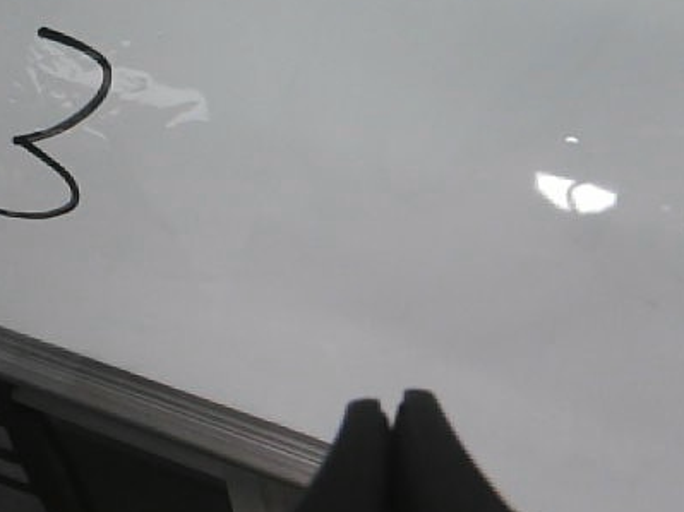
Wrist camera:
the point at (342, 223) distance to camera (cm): 30.7
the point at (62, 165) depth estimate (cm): 34.4
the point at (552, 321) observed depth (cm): 28.5
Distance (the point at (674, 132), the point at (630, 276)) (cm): 4.9
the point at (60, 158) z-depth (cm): 34.4
